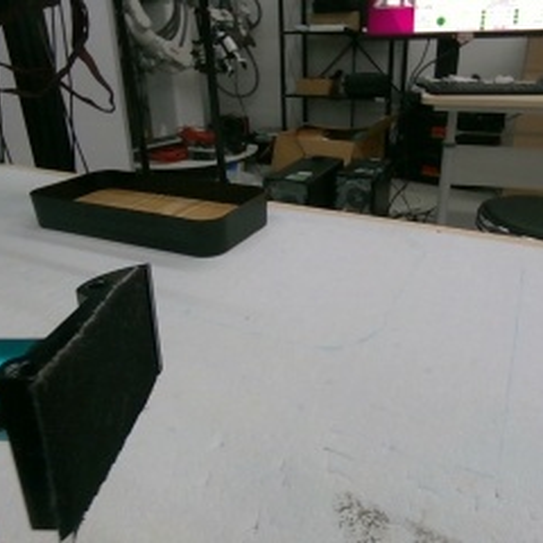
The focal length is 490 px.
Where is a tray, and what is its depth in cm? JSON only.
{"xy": [213, 222], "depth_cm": 36.6}
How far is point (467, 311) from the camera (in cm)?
30.0
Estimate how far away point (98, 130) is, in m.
2.147
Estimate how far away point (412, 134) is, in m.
2.766
